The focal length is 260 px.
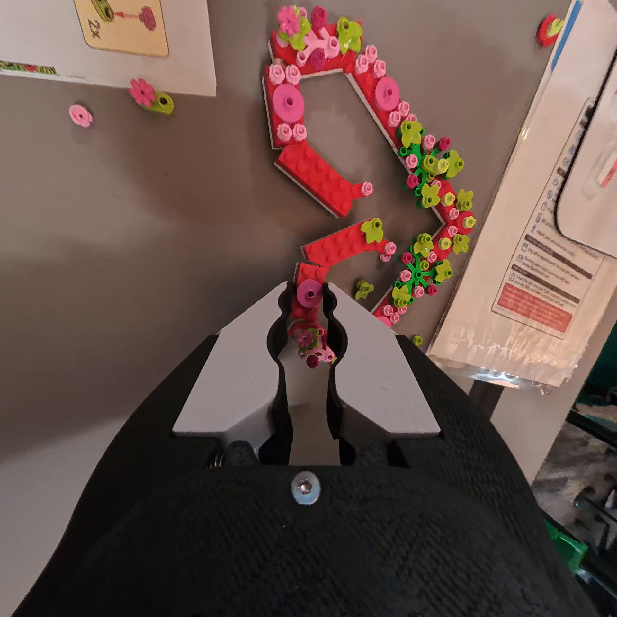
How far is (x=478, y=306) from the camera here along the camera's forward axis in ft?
0.74

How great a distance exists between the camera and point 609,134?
213mm

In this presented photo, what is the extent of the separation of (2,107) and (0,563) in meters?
0.25

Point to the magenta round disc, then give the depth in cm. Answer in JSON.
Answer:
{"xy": [308, 293], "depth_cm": 14.7}

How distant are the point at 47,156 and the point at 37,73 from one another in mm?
31

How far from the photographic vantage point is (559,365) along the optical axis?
290 millimetres

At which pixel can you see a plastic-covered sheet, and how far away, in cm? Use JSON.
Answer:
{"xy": [534, 267], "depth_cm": 23.4}

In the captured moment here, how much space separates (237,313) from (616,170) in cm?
34.2

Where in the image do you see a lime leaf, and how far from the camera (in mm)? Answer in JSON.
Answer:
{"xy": [363, 289], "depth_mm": 179}

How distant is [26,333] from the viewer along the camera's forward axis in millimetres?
133

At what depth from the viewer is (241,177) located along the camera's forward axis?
0.472ft

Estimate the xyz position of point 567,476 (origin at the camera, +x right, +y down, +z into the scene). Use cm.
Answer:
(222.5, 143.9, 221.9)

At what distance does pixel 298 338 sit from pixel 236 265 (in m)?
0.06

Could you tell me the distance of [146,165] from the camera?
0.13 metres

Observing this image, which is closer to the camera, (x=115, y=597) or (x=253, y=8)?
(x=115, y=597)

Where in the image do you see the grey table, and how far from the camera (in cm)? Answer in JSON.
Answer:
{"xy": [133, 267], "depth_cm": 14.0}

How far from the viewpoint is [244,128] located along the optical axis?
138 mm

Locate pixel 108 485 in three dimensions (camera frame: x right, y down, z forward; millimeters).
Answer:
(-42, 37, 54)

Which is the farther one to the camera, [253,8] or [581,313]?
[581,313]

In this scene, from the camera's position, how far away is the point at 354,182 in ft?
0.54

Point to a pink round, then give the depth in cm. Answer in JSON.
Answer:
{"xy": [80, 115], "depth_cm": 11.4}

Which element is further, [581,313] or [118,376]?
[581,313]
